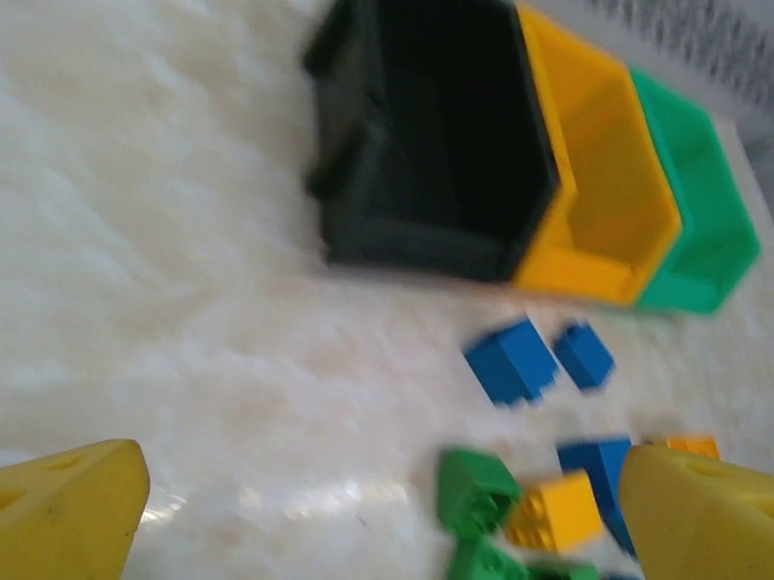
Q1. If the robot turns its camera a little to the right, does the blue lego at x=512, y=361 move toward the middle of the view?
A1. yes

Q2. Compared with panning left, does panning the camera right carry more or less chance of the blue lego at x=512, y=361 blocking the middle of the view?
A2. more

